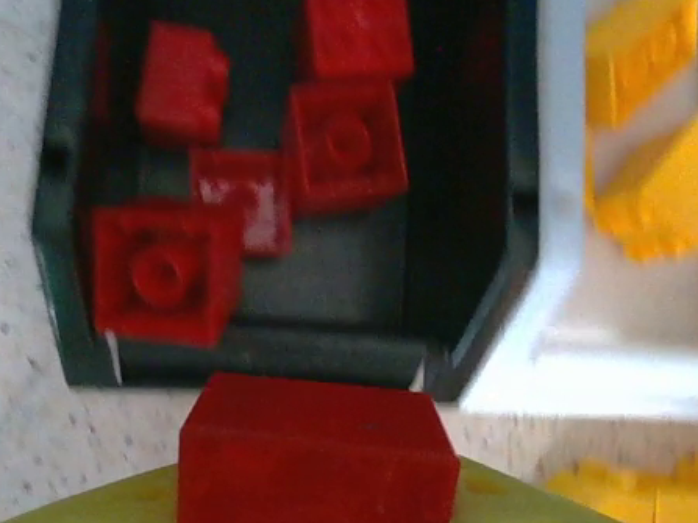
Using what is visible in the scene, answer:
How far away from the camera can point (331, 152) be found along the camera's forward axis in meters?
0.181

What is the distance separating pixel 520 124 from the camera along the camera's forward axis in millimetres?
157

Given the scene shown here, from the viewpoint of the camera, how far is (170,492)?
0.248 feet

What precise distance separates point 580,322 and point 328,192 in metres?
0.119

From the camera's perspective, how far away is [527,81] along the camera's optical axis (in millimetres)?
159

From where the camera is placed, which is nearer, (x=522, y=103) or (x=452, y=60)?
(x=522, y=103)

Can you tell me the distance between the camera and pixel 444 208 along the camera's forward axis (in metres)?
0.194

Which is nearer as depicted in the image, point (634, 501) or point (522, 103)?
point (522, 103)

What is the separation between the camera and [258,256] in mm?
214

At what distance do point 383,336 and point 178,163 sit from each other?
0.094 meters

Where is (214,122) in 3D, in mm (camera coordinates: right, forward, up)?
(-43, 192, 45)

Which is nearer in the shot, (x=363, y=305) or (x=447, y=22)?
(x=447, y=22)

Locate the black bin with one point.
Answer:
(64,145)

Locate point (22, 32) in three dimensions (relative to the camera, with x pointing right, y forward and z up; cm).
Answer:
(-11.7, 20.9, 8.3)

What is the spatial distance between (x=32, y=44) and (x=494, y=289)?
18.0 centimetres

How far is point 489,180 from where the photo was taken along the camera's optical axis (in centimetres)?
16.4

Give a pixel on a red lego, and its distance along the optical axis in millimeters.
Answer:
(316, 497), 65 millimeters

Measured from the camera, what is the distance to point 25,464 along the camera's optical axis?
0.192 meters

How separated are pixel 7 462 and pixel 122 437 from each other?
38 mm
